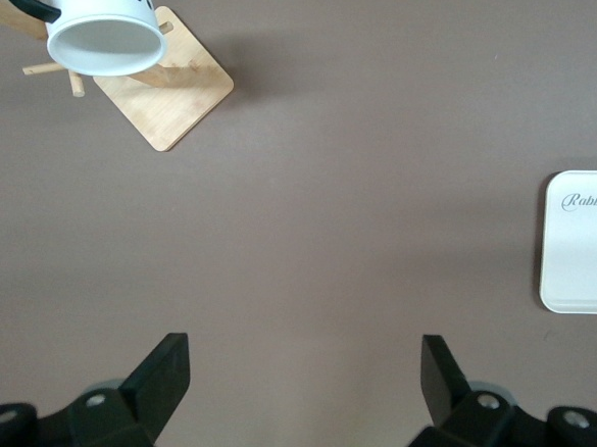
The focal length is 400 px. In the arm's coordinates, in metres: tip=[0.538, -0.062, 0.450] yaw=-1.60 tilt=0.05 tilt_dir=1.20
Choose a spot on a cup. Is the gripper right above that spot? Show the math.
Cup: at (96, 8)
Where the gripper would land: (336, 224)
Gap right in the picture ≈ -0.177 m
Gap up in the picture ≈ 0.212 m
Picture right, in the arm's axes = (cos(yaw), sin(yaw)) = (cos(-1.60), sin(-1.60)) = (-0.029, -1.000)
Picture up, in the arm's axes = (-sin(yaw), cos(yaw)) = (1.000, -0.029)
Move = gap right × picture right + gap up × picture up = -0.177 × (-0.029, -1.000) + 0.212 × (1.000, -0.029) = (0.217, 0.171) m
Goal = tip + move = (0.538, -0.062) + (0.217, 0.171) = (0.755, 0.109) m
Length of the move = √(0.217² + 0.171²) = 0.276 m
Lined up (within 0.02 m)? 0.276 ≥ 0.02, so no
